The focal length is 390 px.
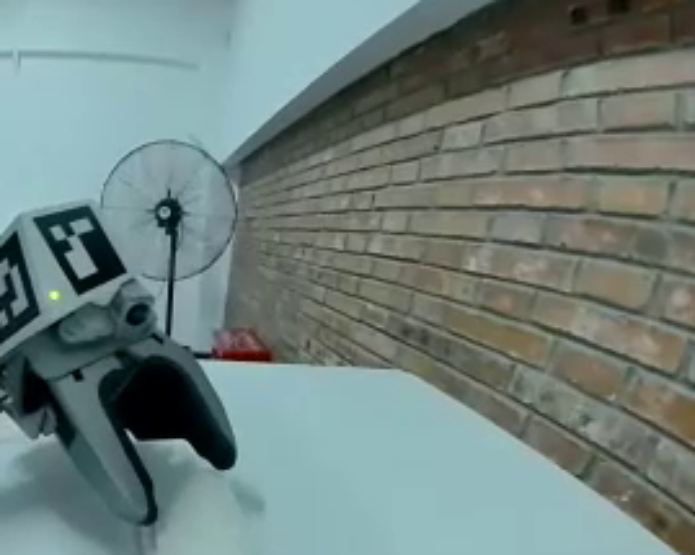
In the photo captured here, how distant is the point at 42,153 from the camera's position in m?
2.145

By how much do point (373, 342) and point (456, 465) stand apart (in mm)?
630

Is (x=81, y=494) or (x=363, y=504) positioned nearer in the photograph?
(x=81, y=494)

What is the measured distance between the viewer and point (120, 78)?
232.7 centimetres

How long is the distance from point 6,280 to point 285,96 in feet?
4.626

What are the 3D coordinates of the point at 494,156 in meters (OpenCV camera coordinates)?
(0.269, -0.222, 0.749)

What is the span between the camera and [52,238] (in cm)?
17.9

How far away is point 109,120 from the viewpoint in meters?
2.327

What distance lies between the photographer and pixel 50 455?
22.1 centimetres

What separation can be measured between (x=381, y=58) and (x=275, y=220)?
99.1 centimetres

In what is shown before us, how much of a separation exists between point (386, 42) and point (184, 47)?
2.216 meters

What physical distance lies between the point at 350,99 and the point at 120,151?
187.9 cm

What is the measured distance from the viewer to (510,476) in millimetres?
388

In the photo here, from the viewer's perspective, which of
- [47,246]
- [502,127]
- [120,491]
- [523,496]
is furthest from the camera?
[502,127]

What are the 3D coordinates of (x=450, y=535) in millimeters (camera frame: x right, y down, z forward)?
(91, 189, 267)

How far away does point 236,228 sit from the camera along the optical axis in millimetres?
2618

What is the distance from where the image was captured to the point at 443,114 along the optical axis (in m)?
0.888

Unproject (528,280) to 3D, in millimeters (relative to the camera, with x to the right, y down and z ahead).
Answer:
(289, -4, 650)

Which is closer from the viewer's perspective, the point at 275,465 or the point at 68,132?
the point at 275,465

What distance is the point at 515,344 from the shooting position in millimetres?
649

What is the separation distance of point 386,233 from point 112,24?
2601 mm

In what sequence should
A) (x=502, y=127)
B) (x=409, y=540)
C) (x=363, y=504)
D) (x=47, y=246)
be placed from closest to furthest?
(x=47, y=246), (x=409, y=540), (x=363, y=504), (x=502, y=127)

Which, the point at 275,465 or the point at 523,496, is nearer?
the point at 275,465
